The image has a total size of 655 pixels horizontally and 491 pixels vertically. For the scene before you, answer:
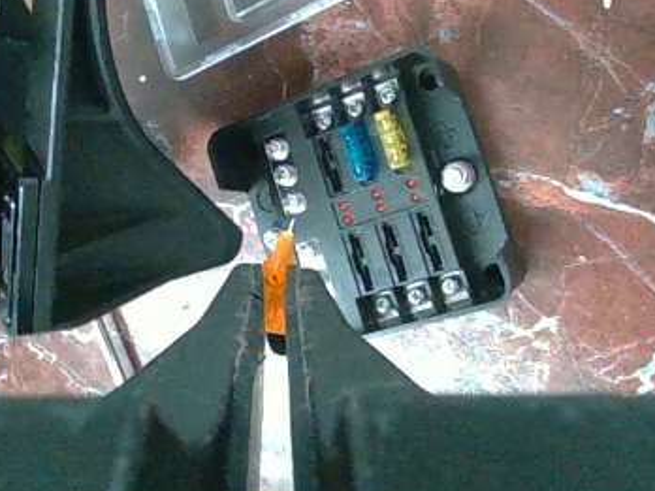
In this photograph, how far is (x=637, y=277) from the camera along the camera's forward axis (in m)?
0.242

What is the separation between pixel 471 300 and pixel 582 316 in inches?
1.55

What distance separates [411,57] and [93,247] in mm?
117

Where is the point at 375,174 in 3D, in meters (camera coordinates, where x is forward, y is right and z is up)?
(0.245, 0.016, 0.024)

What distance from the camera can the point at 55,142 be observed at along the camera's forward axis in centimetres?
17.3

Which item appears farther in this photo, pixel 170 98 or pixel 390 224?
pixel 170 98

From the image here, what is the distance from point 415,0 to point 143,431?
0.249 meters

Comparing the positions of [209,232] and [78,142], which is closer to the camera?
[78,142]

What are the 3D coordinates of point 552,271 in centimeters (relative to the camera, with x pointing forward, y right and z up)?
(25.2, 7.5, -0.8)

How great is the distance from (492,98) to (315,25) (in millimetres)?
73

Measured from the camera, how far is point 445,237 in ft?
0.784

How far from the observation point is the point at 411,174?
242 millimetres

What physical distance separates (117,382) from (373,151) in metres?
0.159

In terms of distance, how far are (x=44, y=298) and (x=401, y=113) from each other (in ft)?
0.409

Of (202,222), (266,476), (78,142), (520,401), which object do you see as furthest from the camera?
(202,222)

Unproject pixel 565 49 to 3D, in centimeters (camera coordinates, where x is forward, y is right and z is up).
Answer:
(24.4, 7.8, 6.5)

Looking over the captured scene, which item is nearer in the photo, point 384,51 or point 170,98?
point 384,51

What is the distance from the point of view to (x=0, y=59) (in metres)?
0.181

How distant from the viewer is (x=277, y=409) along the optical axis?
8.0 cm

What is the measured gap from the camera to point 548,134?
0.815 feet

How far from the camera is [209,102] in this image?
297 millimetres

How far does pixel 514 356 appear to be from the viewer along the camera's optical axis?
10.24 inches

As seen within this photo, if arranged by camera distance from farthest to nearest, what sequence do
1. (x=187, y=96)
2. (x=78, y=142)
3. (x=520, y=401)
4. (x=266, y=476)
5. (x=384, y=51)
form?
(x=187, y=96) > (x=384, y=51) > (x=78, y=142) > (x=266, y=476) > (x=520, y=401)
